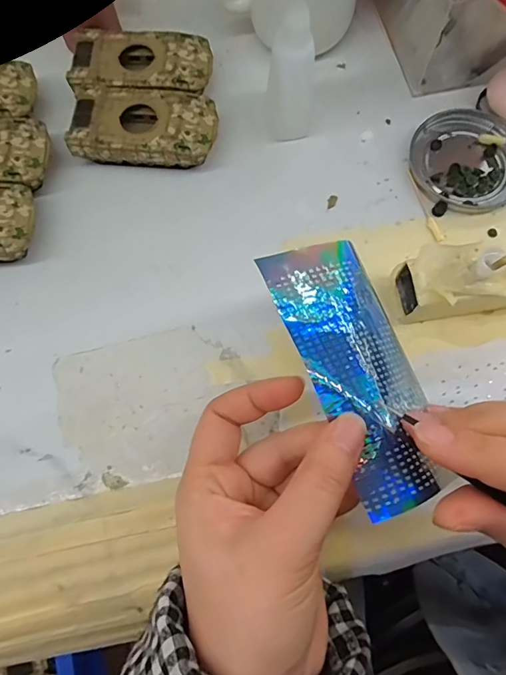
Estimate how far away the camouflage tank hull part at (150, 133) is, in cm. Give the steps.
Edges: (70, 123), (217, 132)
True size: about 10.1 cm
Size in pixels = sqrt((217 - 70)^2 + (132 - 123)^2) = 147 px
Focal length: about 450 px
Depth = focal length * true size / size in pixels = 450 * 10.1 / 147 = 30.9 cm
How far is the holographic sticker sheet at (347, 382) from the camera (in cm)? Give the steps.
Edges: (303, 248), (417, 507)
True size: about 12.4 cm
Size in pixels = sqrt((417 - 303)^2 + (507 - 248)^2) = 283 px
Depth = focal length * true size / size in pixels = 450 * 12.4 / 283 = 19.7 cm
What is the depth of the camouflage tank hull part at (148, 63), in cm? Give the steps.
Edges: (71, 64), (213, 64)
True size: about 10.2 cm
Size in pixels = 213 - 71 = 142 px
Depth = focal length * true size / size in pixels = 450 * 10.2 / 142 = 32.3 cm
